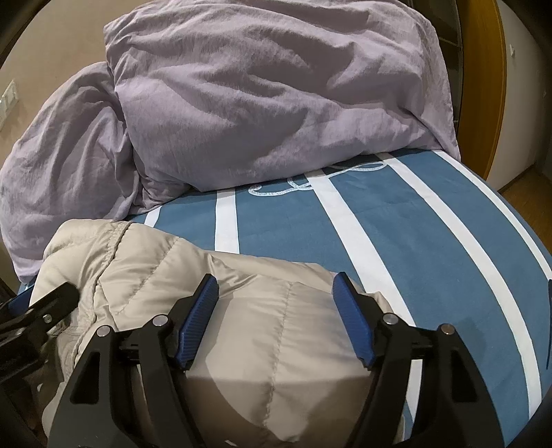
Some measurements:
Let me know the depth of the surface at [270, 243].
roughly 221 millimetres
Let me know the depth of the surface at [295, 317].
roughly 103 millimetres
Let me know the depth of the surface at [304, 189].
roughly 276 millimetres
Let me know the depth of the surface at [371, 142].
roughly 271 millimetres
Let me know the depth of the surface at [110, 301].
roughly 93 millimetres
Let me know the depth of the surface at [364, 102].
roughly 255 millimetres
